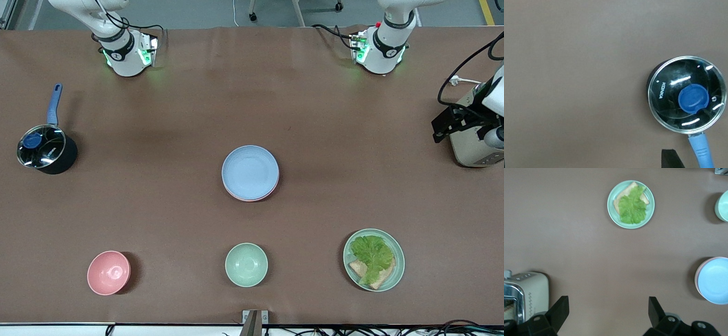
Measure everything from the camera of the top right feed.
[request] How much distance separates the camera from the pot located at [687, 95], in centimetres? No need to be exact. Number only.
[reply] 56
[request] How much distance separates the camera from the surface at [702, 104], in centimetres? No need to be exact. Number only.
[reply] 56
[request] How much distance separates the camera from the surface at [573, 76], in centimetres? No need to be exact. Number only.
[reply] 67
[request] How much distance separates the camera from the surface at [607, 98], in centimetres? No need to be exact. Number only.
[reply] 68
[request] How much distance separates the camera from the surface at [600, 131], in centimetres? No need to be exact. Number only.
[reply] 69
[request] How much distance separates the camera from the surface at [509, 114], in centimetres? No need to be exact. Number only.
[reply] 68
